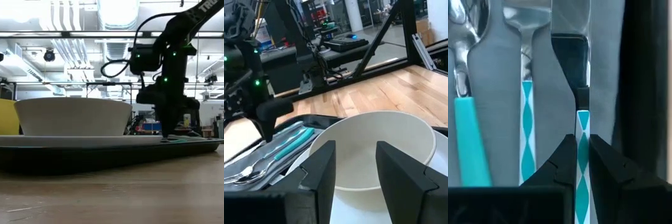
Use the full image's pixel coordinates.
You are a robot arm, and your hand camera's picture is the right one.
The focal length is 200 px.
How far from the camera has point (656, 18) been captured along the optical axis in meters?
0.110

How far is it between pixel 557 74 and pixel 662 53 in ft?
0.202

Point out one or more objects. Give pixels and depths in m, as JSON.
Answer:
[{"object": "spoon", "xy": [464, 81], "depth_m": 0.122}, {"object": "knife", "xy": [574, 56], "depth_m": 0.109}, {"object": "fork", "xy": [525, 74], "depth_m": 0.123}]

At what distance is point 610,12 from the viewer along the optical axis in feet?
0.384

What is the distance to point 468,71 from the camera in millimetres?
123

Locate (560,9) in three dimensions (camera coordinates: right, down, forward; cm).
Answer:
(0.0, -5.3, 10.4)

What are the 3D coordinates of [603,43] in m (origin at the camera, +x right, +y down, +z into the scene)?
(0.026, -0.041, 0.120)

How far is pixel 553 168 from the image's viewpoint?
0.069 m

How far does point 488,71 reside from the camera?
124 millimetres

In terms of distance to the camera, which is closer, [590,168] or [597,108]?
[590,168]

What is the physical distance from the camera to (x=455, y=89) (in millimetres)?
123

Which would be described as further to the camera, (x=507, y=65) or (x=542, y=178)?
(x=507, y=65)

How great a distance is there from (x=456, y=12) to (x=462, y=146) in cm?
7.9

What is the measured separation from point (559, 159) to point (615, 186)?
0.077 feet

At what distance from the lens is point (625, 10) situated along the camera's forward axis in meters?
0.117

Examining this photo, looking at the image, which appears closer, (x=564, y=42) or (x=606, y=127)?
(x=564, y=42)

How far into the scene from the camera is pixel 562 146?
0.089 m

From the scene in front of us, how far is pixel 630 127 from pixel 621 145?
1.4 centimetres
